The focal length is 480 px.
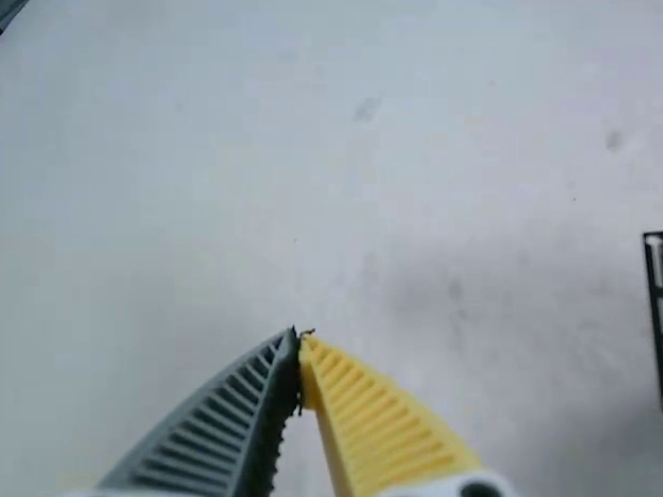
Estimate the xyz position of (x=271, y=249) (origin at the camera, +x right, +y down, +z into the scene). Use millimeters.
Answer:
(-33, 0, 262)

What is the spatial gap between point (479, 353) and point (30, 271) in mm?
248

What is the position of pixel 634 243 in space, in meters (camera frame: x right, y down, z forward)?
(0.146, -0.002, 0.233)

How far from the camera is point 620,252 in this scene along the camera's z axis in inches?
9.13

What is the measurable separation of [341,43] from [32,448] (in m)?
0.316

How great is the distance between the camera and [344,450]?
0.089 metres

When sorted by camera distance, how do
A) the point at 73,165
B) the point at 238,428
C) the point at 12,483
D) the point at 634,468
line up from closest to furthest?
the point at 238,428, the point at 634,468, the point at 12,483, the point at 73,165

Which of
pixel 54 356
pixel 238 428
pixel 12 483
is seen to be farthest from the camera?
pixel 54 356

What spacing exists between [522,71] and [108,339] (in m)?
0.295

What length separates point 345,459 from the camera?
0.285ft

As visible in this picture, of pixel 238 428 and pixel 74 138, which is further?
pixel 74 138

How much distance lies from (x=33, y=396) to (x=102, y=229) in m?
0.099

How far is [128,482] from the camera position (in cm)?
7.7

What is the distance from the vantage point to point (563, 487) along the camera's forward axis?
0.180 m

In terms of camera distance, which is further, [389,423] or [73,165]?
[73,165]

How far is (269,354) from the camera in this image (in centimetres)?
12.1

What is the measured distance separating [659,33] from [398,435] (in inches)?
13.80

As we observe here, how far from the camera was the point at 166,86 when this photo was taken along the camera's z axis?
1.176 feet

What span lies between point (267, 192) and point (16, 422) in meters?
0.171

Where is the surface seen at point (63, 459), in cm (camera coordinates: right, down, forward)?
(-11.9, 9.3, 21.2)

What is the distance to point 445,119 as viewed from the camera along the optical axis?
300 millimetres

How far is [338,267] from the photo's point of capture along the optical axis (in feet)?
0.819
